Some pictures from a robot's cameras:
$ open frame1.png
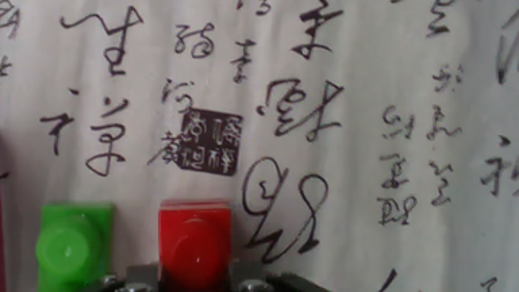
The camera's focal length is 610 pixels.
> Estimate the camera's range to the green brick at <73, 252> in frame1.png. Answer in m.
approximately 0.255 m
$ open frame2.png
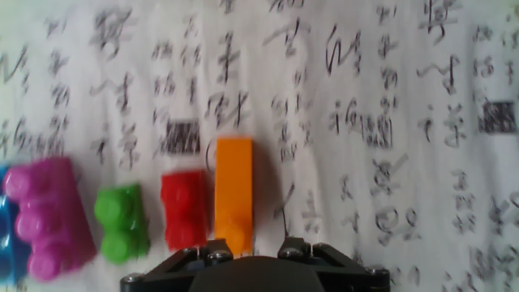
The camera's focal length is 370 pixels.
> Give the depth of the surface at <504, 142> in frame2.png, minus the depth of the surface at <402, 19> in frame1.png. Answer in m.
0.048 m
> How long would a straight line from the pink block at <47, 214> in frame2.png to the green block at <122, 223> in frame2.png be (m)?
approximately 0.055 m
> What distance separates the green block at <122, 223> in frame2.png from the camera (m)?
approximately 0.307 m
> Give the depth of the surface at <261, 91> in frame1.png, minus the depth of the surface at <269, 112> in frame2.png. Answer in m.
-0.047 m
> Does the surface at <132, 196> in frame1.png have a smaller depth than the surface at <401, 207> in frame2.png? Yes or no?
yes
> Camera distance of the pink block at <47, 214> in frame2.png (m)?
approximately 0.287 m
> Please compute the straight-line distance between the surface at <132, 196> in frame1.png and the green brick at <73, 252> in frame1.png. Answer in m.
approximately 0.047 m
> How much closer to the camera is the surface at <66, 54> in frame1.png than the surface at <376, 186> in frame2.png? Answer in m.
0.067 m
